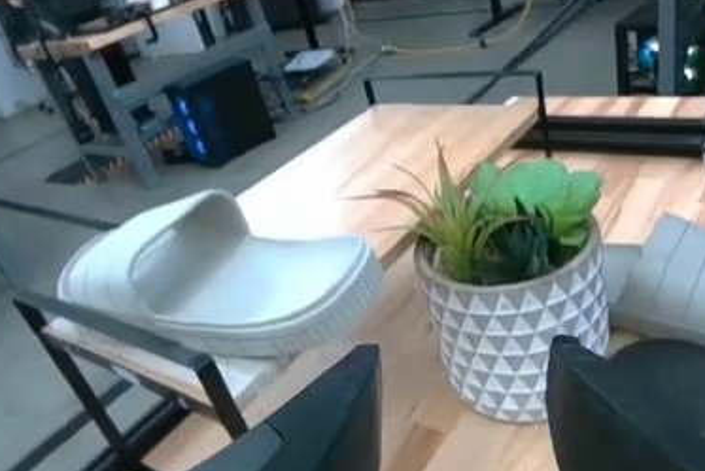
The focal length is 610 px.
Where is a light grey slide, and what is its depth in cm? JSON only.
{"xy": [702, 296], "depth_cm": 46.0}
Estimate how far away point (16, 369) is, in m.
2.33
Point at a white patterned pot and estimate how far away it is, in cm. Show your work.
Pixel: (499, 322)
Endpoints: (439, 336), (608, 318)
Size in pixels = sqrt((608 - 439)^2 + (336 - 318)^2) = 170 px
Real size: about 12.1 cm
Distance from the camera = focal length * real size / size in pixels = 610 * 12.1 / 170 = 43.4 cm
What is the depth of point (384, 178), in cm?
51.5
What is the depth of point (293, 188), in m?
0.54
